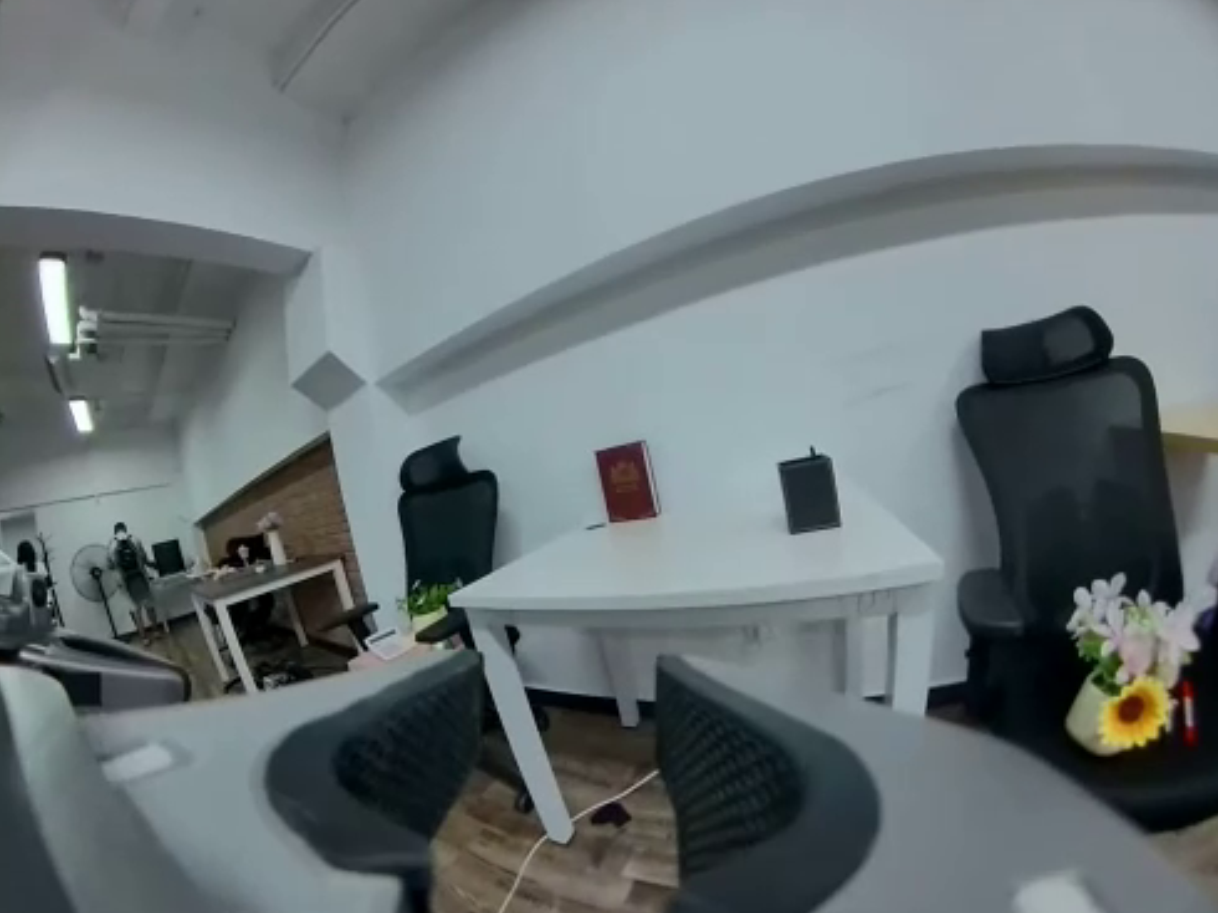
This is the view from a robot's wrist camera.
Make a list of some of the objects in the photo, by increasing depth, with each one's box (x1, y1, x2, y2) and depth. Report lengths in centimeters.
wooden desk: [450, 478, 942, 843], 56.7 cm
red book: [597, 440, 659, 522], 107.3 cm
green potted plant: [398, 582, 462, 634], 113.6 cm
black office chair: [318, 435, 532, 813], 129.0 cm
black office chair: [224, 532, 278, 642], 252.7 cm

